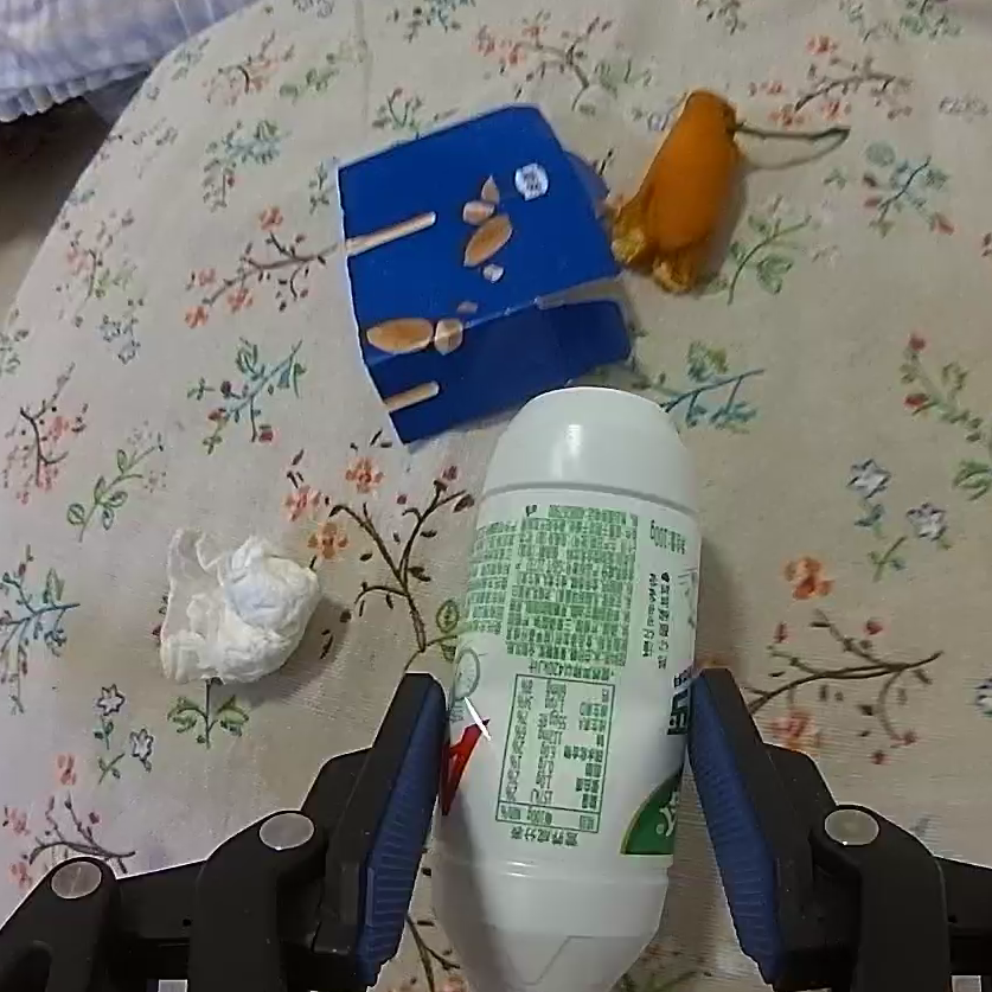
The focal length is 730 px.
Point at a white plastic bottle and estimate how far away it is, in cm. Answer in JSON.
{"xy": [567, 718], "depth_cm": 10.7}
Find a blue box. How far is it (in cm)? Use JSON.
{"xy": [455, 344], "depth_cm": 17.8}
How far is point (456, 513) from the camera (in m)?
0.182
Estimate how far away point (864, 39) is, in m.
0.219
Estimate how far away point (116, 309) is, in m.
0.239
